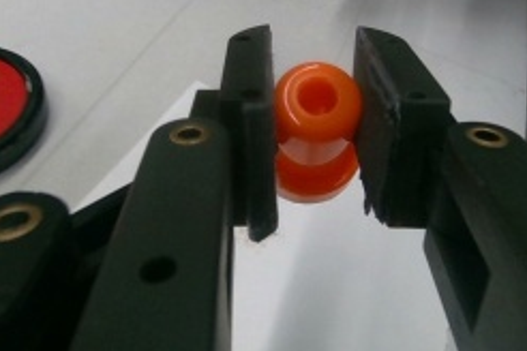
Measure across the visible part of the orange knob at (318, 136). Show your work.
Physical size: about 3.0 cm
Edges: (318, 63), (318, 200)
Size in the image = 200 - 63 = 137 px
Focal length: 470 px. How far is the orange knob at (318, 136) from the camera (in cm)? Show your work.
Depth = focal length * physical size / size in the image = 470 * 3.0 / 137 = 10.3 cm
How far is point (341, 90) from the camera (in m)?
0.10
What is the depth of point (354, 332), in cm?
16.8
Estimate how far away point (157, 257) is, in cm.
5.1
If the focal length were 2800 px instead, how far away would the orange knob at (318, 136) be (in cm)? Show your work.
Depth = focal length * physical size / size in the image = 2800 * 3.0 / 137 = 61.3 cm
